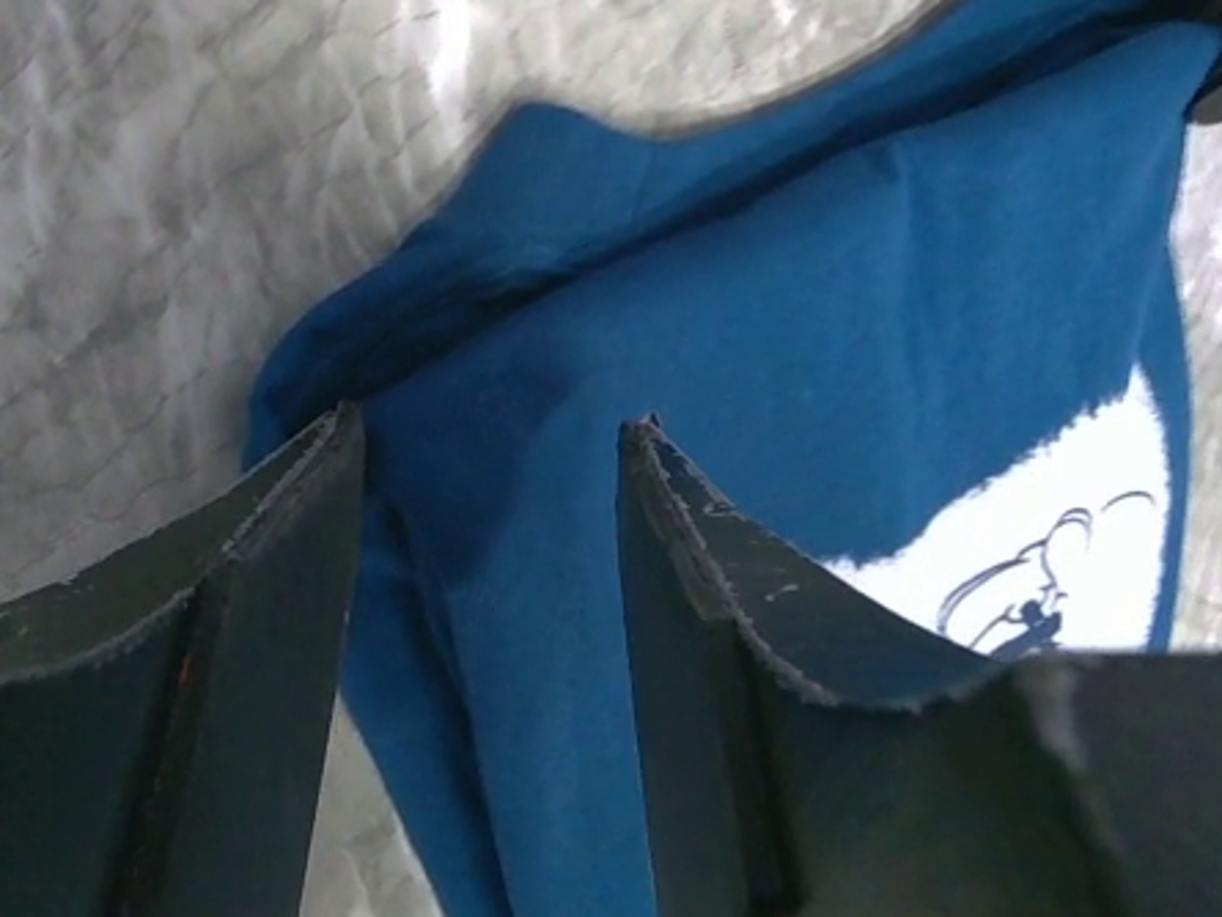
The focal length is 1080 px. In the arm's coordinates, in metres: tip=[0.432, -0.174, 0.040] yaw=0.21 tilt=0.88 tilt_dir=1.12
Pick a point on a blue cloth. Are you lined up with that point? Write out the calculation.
Blue cloth: at (885, 295)
Where the gripper would land if lowered vertically: (426, 411)
Gap right in the image ≈ 0.093 m
Gap up in the image ≈ 0.009 m
Image right, in the arm's axes = (cos(yaw), sin(yaw)) = (cos(0.21), sin(0.21)) = (0.978, 0.208)
Image up, in the arm's axes = (-sin(yaw), cos(yaw)) = (-0.208, 0.978)
Move = gap right × image right + gap up × image up = 0.093 × (0.978, 0.208) + 0.009 × (-0.208, 0.978) = (0.089, 0.028) m
Goal = tip + move = (0.432, -0.174) + (0.089, 0.028) = (0.521, -0.146) m
Distance to move = √(0.089² + 0.028²) = 0.093 m
Lined up (within 0.02 m)? 0.093 ≥ 0.02, so no
